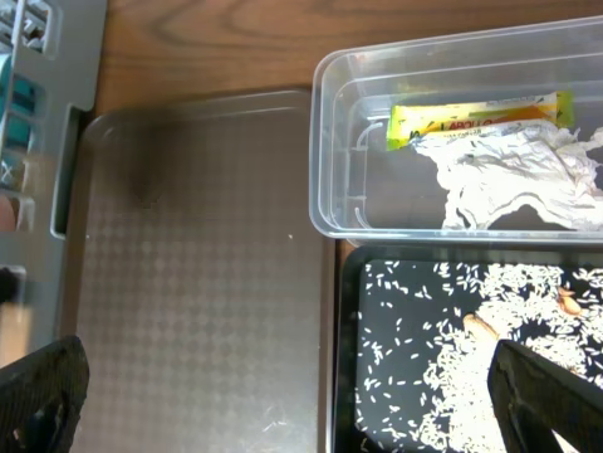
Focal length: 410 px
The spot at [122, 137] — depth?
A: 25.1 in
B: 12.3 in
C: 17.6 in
C
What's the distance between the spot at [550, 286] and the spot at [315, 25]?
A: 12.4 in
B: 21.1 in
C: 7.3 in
A
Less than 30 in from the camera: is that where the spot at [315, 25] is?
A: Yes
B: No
A
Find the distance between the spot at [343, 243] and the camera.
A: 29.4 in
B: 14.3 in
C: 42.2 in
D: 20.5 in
B
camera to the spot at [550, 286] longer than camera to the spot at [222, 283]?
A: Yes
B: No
B
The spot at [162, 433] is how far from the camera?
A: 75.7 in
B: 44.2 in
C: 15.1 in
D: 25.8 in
C
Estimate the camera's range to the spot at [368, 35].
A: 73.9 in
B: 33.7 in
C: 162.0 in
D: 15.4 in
D
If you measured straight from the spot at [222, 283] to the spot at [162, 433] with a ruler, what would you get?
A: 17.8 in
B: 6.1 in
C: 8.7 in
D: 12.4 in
B
